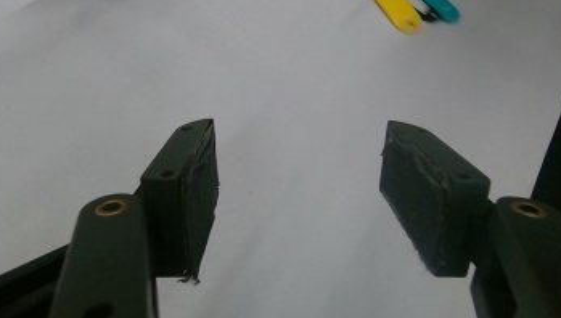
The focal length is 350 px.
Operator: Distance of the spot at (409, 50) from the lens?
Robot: Estimated at 248 millimetres.
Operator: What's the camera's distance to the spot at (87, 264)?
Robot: It's about 60 millimetres away.
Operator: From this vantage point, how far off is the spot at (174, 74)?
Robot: 210 millimetres.
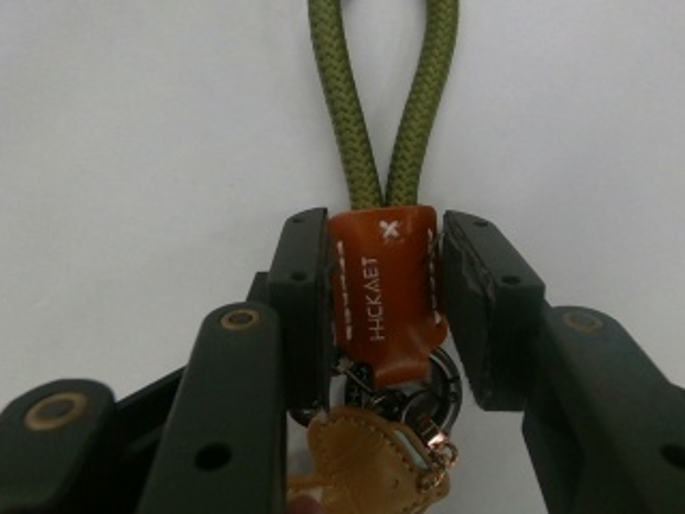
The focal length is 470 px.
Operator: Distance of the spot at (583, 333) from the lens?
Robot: Estimated at 69 millimetres.
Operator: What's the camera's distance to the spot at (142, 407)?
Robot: It's about 67 millimetres away.
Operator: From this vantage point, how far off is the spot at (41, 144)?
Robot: 109 millimetres.
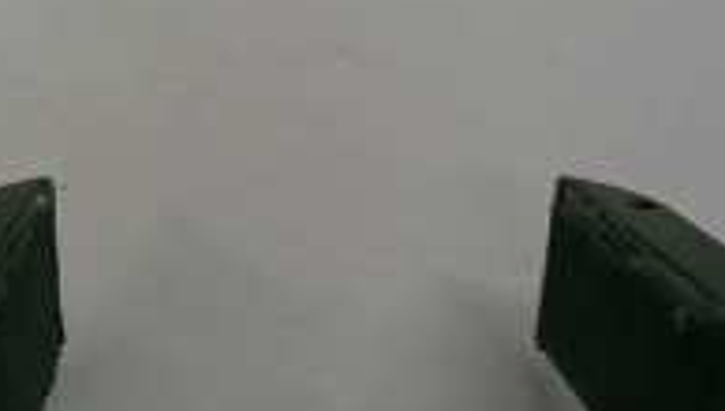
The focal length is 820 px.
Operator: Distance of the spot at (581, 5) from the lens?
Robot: Estimated at 150 millimetres.
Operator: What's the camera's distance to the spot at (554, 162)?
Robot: It's about 134 millimetres away.
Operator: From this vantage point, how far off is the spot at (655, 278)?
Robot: 81 millimetres.
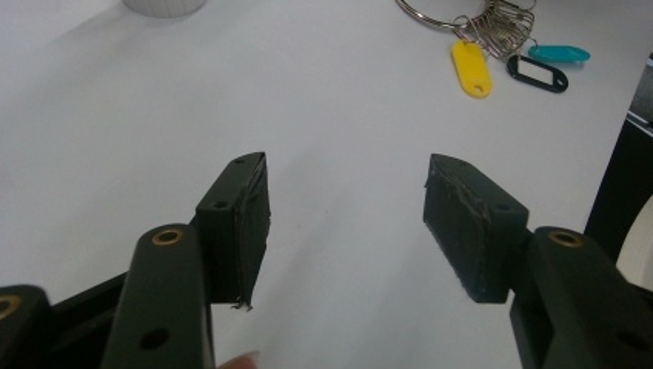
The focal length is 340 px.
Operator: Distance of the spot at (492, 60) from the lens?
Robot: Estimated at 242 millimetres.
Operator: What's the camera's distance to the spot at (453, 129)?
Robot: It's about 213 millimetres away.
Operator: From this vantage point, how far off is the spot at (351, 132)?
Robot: 201 millimetres.
